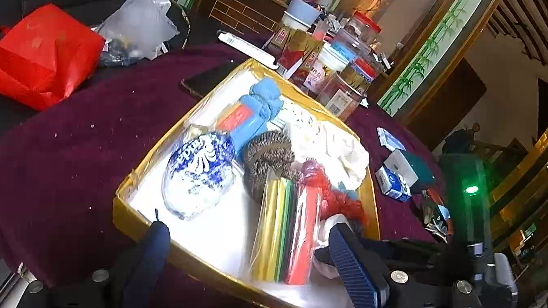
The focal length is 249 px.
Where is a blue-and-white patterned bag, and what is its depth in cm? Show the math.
Position in the image: (198, 174)
Endpoints: (182, 144), (216, 203)
Size in the image = sqrt((216 - 182)^2 + (203 - 144)^2) = 68 px
Actual size ≈ 5.2 cm
Depth = focal length * actual size / size in the image = 249 * 5.2 / 68 = 19.0 cm
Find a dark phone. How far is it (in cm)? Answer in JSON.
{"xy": [205, 79], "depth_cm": 34.6}
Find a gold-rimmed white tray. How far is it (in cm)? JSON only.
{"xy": [124, 203], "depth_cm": 12.2}
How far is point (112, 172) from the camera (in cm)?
18.0
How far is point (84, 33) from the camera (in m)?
0.55
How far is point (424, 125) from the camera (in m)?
4.01
